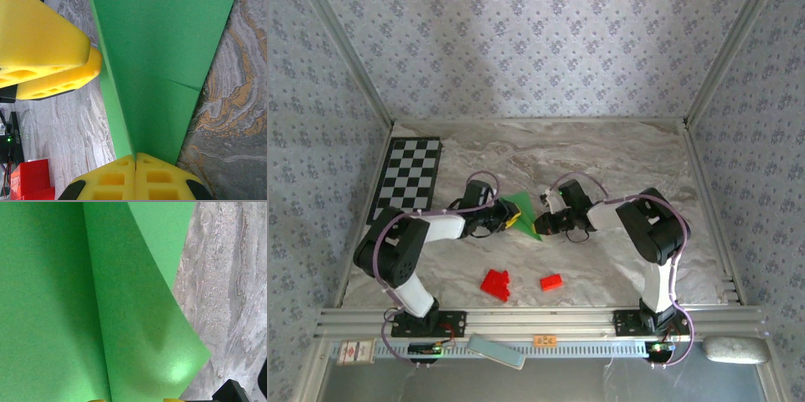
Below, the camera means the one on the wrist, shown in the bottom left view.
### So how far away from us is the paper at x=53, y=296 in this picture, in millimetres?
Approximately 82 mm.

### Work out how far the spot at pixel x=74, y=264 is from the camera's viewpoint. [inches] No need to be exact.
3 in from the camera.

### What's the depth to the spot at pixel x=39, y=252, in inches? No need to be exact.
The spot at pixel x=39, y=252 sits about 3 in away.

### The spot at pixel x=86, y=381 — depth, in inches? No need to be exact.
Depth: 4 in.

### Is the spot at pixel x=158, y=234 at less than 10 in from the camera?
Yes

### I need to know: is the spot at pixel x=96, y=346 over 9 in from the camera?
No

